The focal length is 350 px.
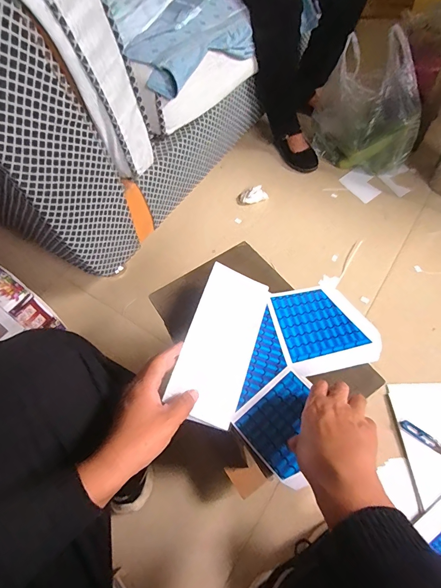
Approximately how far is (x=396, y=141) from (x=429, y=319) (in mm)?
555

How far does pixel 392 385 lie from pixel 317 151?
2.718 ft

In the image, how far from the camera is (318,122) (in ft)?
4.13

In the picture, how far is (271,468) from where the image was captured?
0.43 m

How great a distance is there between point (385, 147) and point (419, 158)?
0.673 ft

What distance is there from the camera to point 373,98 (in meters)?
1.07

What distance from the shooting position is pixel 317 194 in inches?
45.46

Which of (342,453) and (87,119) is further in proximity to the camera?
(87,119)

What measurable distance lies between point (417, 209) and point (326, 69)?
0.59 m

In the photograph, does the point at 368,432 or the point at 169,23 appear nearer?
the point at 368,432

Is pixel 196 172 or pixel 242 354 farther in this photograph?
pixel 196 172

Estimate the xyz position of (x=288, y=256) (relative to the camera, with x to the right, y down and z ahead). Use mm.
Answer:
(200, -112, 1026)

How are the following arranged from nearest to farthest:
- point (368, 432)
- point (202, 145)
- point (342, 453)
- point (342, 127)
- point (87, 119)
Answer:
point (342, 453)
point (368, 432)
point (87, 119)
point (202, 145)
point (342, 127)

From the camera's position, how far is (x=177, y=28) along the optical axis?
2.781ft

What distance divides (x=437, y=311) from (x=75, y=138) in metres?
0.92

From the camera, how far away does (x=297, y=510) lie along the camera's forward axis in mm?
677

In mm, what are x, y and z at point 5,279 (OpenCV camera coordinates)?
(-452, -31, 729)

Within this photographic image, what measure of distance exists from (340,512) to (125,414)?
0.720 feet

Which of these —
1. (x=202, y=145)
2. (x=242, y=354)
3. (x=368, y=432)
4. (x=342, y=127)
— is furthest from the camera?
(x=342, y=127)

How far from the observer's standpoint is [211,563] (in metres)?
0.66

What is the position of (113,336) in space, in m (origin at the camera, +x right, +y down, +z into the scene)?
(-0.285, 0.113, 0.926)

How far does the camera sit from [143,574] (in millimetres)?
654

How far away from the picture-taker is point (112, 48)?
2.063ft
